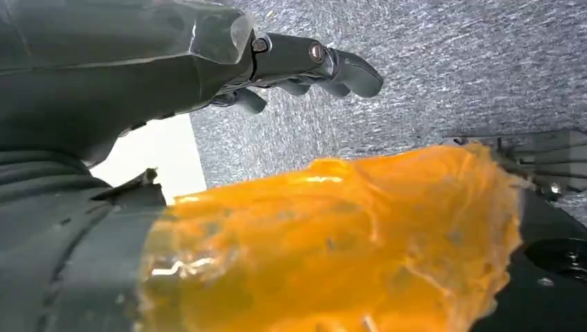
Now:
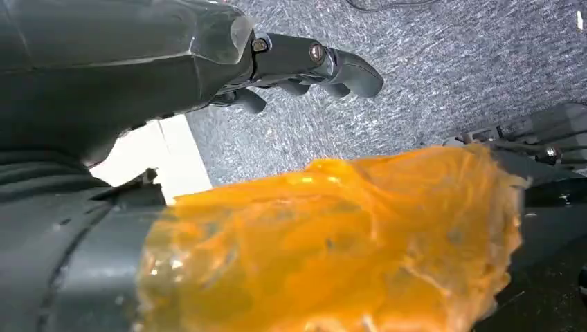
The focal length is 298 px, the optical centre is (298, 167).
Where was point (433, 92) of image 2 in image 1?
[443, 88]
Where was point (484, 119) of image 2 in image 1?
[486, 126]
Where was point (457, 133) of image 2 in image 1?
[456, 134]
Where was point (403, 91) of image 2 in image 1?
[412, 80]
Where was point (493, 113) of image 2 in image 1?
[498, 123]
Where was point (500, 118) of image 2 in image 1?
[502, 129]
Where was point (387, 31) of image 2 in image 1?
[412, 11]
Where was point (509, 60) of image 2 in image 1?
[529, 72]
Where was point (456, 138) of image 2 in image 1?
[455, 140]
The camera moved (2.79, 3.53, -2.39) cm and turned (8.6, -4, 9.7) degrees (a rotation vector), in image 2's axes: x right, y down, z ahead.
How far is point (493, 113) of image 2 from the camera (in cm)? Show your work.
Same point in image 1: (498, 123)
Lens distortion: small
With the camera's turn undone = (498, 123) rotated by (-8.6, 4, -9.7) degrees = (518, 131)
Disparity in x = 518 - 493 = 25 px
Pixels from centre = 518 - 298 = 220 px
Depth = (focal length * move right - pixels from centre * move ahead) / disparity = (298 * 2.79 - 220 * (-2.39)) / 25 = (831.42 - (-525.8)) / 25 = 1357.22 / 25 = 54.3 cm
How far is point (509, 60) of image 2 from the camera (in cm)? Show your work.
Same point in image 1: (529, 72)
Lens distortion: small
With the camera's turn undone = (529, 72) rotated by (-8.6, 4, -9.7) degrees = (536, 76)
Disparity in x = 536 - 509 = 27 px
Pixels from centre = 536 - 298 = 238 px
Depth = (focal length * move right - pixels from centre * move ahead) / disparity = (298 * 2.79 - 238 * (-2.39)) / 27 = (831.42 - (-568.82)) / 27 = 1400.24 / 27 = 51.9 cm
